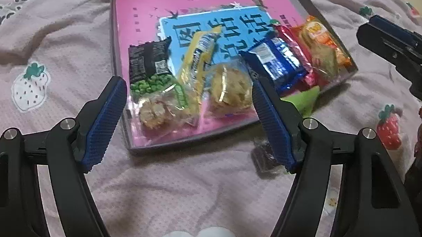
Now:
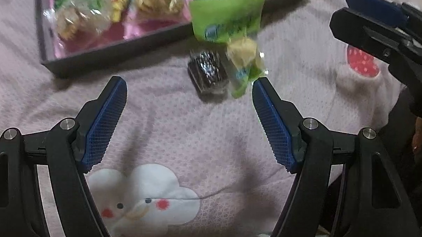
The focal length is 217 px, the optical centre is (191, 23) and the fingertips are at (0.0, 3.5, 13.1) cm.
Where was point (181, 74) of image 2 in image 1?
[246, 158]
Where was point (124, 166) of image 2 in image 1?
[193, 229]
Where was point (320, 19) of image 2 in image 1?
[358, 102]
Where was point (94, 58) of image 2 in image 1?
[176, 146]
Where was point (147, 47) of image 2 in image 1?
[221, 136]
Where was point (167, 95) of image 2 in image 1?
[233, 174]
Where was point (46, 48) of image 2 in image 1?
[127, 132]
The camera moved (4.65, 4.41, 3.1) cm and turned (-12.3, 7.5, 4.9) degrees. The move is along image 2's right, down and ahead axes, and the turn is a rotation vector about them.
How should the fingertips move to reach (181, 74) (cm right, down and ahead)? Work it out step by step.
Match in image 1: (246, 158)
Lens distortion: too large to triangulate
Depth by eye ≈ 18.0 cm
Right of the camera ≈ -0.8 cm
Down from the camera ≈ 4.4 cm
Offset = (right, down, depth) - fingertips = (-0.8, 4.4, 18.0) - (0.0, 3.5, 13.1) = (-0.8, 0.9, 4.9) cm
Would the fingertips close on that exact spot? no
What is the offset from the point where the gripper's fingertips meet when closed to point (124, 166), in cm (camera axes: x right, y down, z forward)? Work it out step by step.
Match in image 1: (193, 229)
Lens distortion: too large to triangulate
Depth by eye ≈ 13.0 cm
Right of the camera ≈ -5.0 cm
Down from the camera ≈ 10.6 cm
Offset = (right, down, depth) - fingertips = (-5.0, 10.6, 13.0) - (0.0, 3.5, 13.1) = (-5.0, 7.1, -0.1) cm
Would the fingertips close on that exact spot? no
